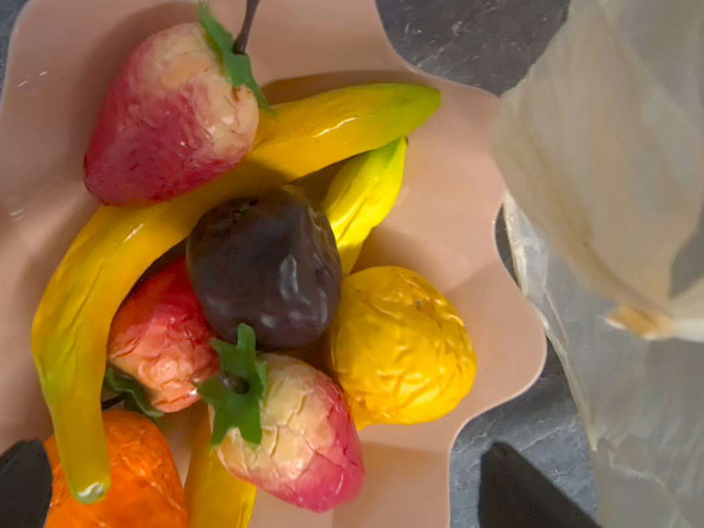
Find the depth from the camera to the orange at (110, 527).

14.0 centimetres or so.

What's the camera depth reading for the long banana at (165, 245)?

About 17.5 centimetres.

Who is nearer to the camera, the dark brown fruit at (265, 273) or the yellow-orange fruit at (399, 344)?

It looks like the dark brown fruit is nearer.

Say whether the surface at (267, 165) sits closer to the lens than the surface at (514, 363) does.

Yes

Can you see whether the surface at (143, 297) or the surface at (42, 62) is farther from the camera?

The surface at (143, 297) is more distant.

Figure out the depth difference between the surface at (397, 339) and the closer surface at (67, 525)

It's 4.6 centimetres deeper.

